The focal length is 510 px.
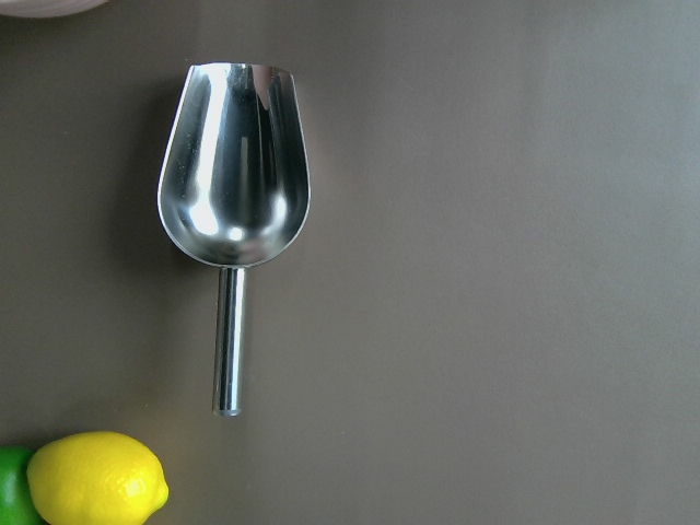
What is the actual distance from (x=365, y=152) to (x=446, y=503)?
0.920 ft

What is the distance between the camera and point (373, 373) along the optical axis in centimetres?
38.7

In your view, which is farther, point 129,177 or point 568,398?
point 568,398

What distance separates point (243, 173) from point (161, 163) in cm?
6.4

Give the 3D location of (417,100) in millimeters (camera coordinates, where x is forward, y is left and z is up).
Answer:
(376, -49, 120)

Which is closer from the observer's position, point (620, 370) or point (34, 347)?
point (34, 347)

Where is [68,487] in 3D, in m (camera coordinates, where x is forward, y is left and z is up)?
(0.319, 0.179, -0.144)

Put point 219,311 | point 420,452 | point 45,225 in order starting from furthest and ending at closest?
point 420,452, point 45,225, point 219,311

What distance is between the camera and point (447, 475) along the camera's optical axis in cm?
39.7

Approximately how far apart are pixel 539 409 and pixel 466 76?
0.264m

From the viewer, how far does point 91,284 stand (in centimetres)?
36.8

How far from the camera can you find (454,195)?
382 mm

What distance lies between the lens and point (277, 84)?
1.159 ft

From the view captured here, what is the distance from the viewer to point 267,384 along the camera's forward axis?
38.2cm

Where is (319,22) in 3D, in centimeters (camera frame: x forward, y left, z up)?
(36.7, 2.3, 17.3)

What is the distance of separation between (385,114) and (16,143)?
26.4 cm

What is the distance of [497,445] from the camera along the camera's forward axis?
0.398m

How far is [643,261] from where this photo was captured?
1.301 feet

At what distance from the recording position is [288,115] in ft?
1.149

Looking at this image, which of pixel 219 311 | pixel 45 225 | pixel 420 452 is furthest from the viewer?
pixel 420 452

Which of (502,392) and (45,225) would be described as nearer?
(45,225)

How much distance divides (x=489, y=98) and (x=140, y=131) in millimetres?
257

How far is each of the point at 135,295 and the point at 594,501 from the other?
395 millimetres
